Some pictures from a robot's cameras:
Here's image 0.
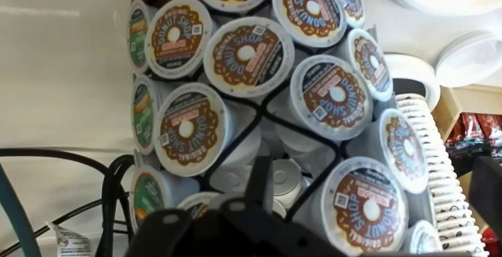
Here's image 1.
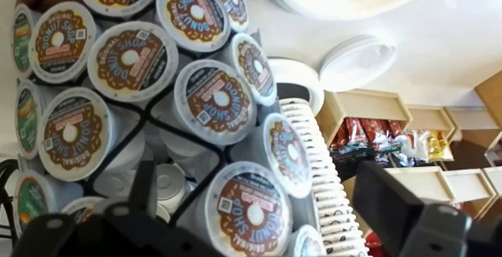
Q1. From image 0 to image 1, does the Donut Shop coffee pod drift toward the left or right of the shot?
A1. left

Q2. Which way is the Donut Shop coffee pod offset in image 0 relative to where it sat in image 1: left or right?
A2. right

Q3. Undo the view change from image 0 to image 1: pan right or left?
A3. left

